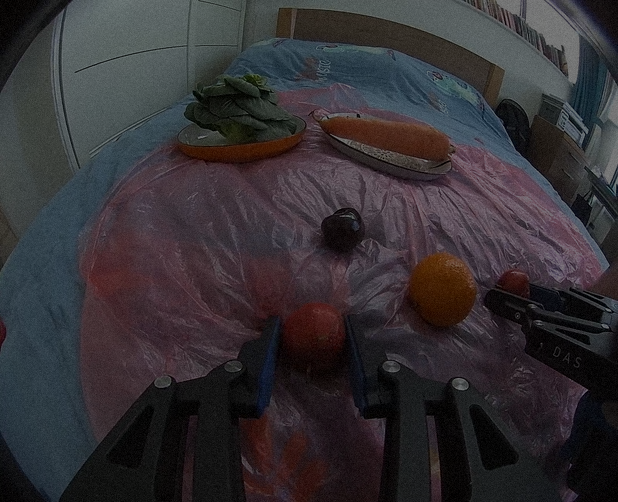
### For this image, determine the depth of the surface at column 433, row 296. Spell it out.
twelve centimetres

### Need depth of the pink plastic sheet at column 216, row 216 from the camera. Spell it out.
fifteen centimetres

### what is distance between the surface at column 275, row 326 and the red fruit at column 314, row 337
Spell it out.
two centimetres

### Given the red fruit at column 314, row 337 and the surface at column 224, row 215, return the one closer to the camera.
the red fruit at column 314, row 337

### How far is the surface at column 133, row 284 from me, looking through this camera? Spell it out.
eleven centimetres

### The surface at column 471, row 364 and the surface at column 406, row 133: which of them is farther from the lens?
the surface at column 406, row 133

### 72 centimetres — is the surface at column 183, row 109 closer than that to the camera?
yes

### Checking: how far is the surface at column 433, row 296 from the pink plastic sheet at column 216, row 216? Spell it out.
fifteen centimetres

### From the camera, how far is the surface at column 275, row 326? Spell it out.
ten centimetres

